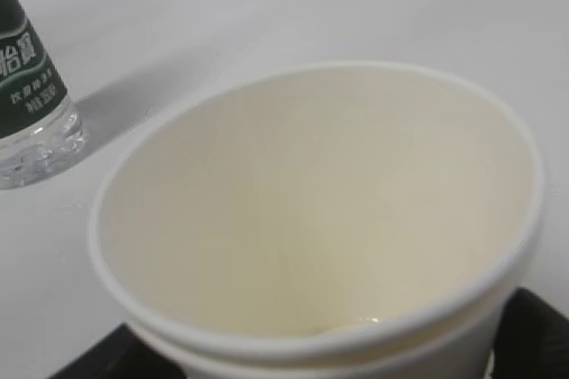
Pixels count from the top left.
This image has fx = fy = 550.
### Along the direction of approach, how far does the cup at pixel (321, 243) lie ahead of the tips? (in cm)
approx. 2.4cm

